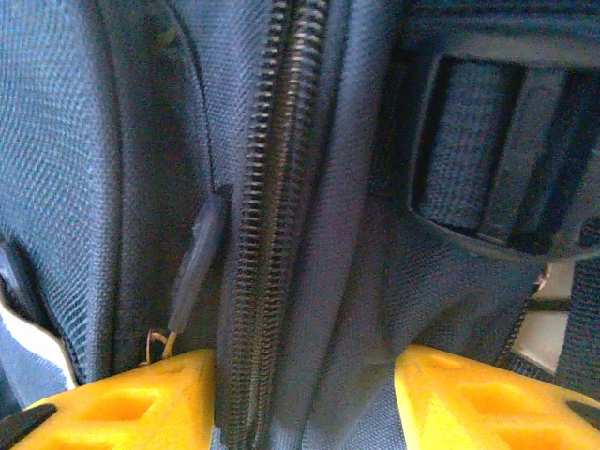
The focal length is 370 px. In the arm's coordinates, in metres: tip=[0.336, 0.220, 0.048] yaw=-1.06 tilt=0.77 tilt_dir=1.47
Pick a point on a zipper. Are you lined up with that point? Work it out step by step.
Zipper: at (272, 188)
Spot straight below the gripper: (307, 365)
Offset right in the image: about 0.010 m, ignoring height (the point only appears left of the landing spot because of the viewpoint)
Offset up in the image: about 0.044 m
Image right, in the arm's axes = (cos(yaw), sin(yaw)) = (cos(-1.06), sin(-1.06)) = (0.489, -0.872)
Image up, in the arm's axes = (-sin(yaw), cos(yaw)) = (0.872, 0.489)
Move = offset right * image right + offset up * image up = 0.010 * (0.489, -0.872) + 0.044 * (0.872, 0.489) = (0.043, 0.013) m
Target = tip + move = (0.336, 0.220) + (0.043, 0.013) = (0.379, 0.233) m
Distance to move = sqrt(0.043^2 + 0.013^2) = 0.045 m
Lined up (within 0.02 m)? 0.045 >= 0.02, so no
